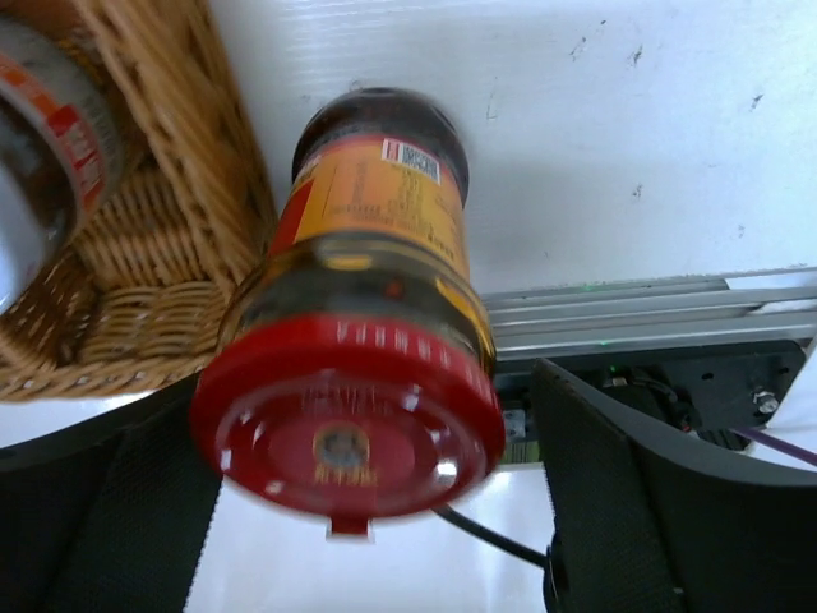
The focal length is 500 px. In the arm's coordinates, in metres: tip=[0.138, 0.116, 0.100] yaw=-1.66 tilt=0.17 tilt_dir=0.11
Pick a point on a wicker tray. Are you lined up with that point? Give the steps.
Wicker tray: pixel (123, 318)
Spot straight below the gripper: (387, 369)
Gap right in the image ≈ -0.124 m
Gap up in the image ≈ -0.038 m, ignoring height (the point only appears above the landing spot because of the viewpoint)
Image right, in the arm's axes = (cos(yaw), sin(yaw)) = (cos(-1.66), sin(-1.66)) = (-0.089, -0.996)
Image up, in the arm's axes = (-sin(yaw), cos(yaw)) = (0.996, -0.089)
Move = gap right × image right + gap up × image up = -0.124 × (-0.089, -0.996) + (-0.038) × (0.996, -0.089) = (-0.027, 0.127) m
Goal = tip + move = (0.138, 0.116) + (-0.027, 0.127) = (0.111, 0.243) m
Distance to move = √((-0.027)² + 0.127²) = 0.130 m
Lined up (within 0.02 m)? 0.130 ≥ 0.02, so no
